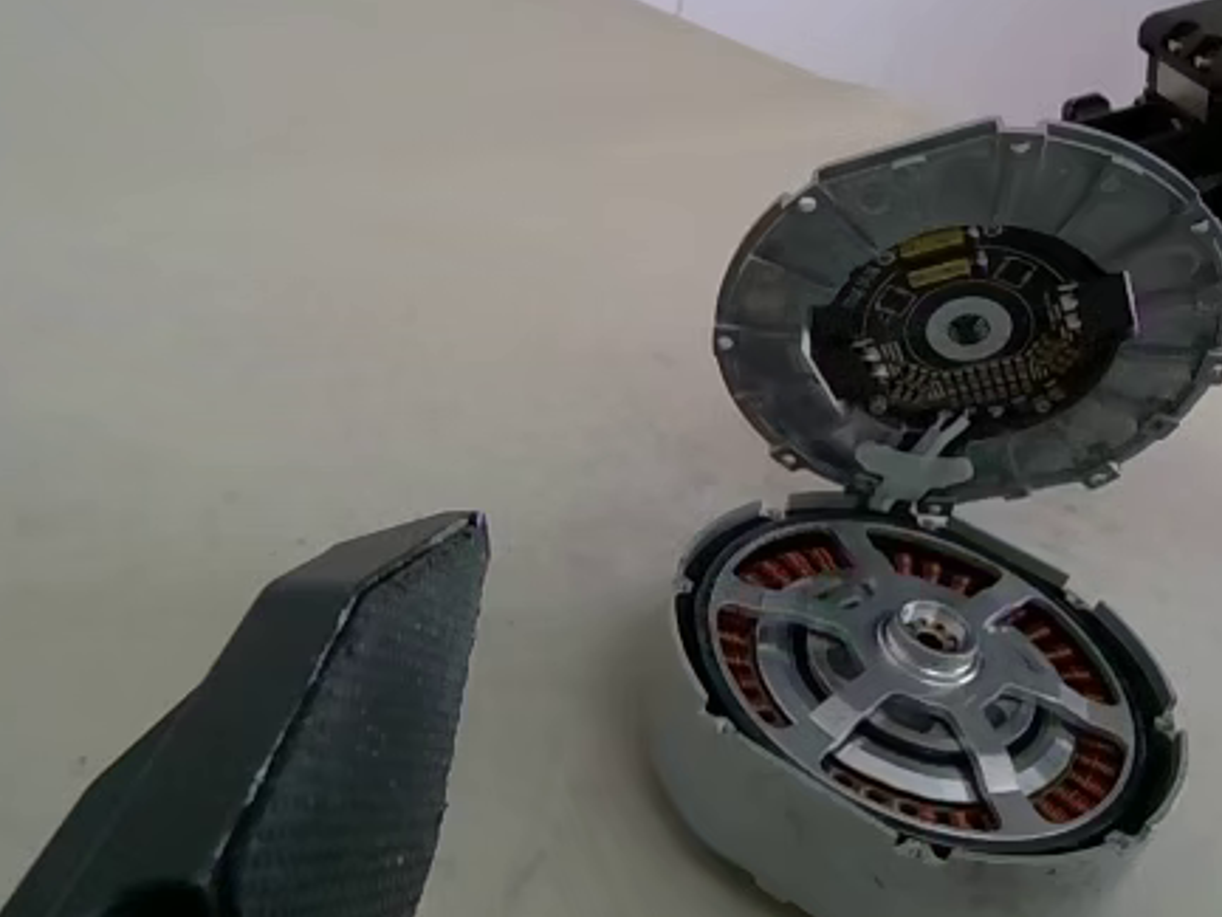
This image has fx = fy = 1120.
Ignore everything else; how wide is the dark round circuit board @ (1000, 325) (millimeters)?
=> 50 mm
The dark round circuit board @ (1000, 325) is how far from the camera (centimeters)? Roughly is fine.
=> 18 cm
